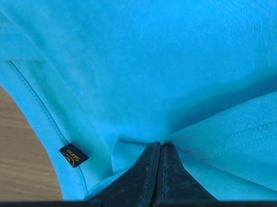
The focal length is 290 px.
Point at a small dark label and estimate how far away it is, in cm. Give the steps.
Location: (73, 154)
Edges: (64, 146), (82, 163)
Size in the image = sqrt((82 - 64)^2 + (163 - 146)^2) = 25 px
Actual size: about 1.6 cm
Depth = focal length * actual size / size in the image = 290 * 1.6 / 25 = 18.6 cm
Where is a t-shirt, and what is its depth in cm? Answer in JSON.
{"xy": [230, 69], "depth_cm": 13.7}
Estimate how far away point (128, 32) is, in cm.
14.0
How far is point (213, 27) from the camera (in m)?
0.130
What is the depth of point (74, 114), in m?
0.183
